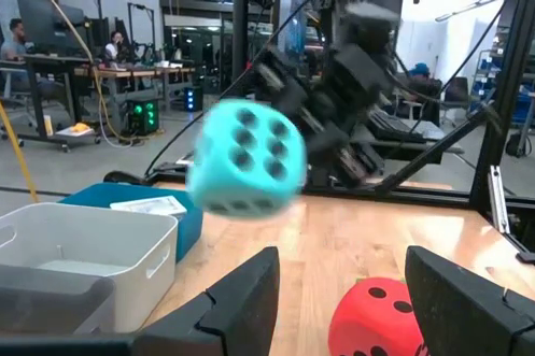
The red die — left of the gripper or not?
nope
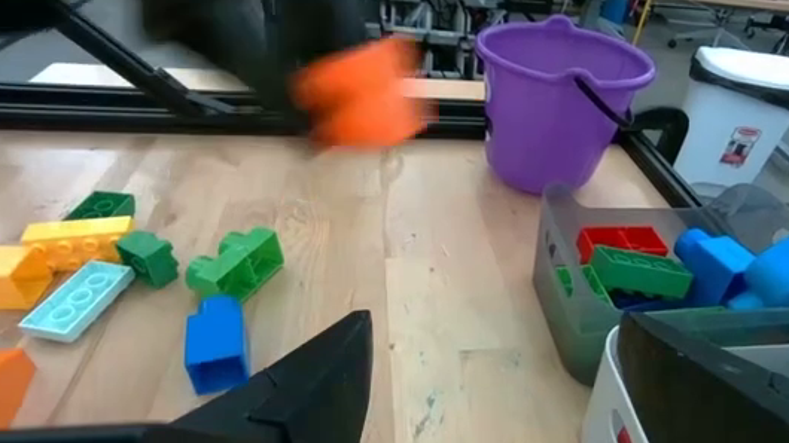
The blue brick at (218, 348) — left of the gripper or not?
yep
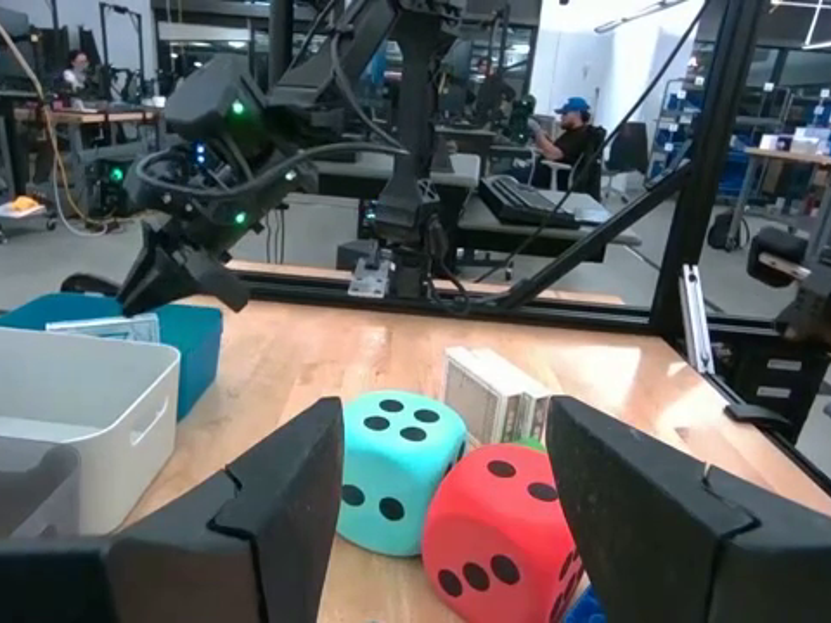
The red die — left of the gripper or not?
nope
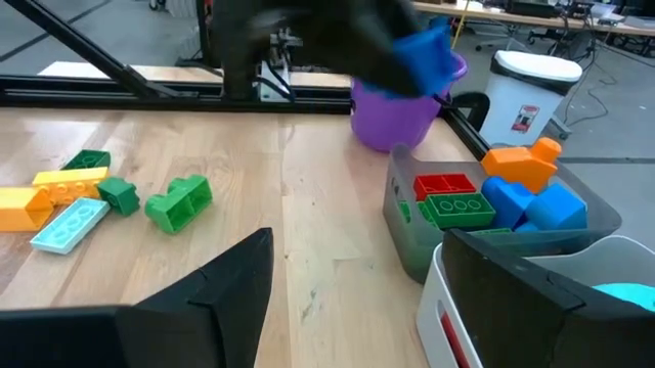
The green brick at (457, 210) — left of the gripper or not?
nope
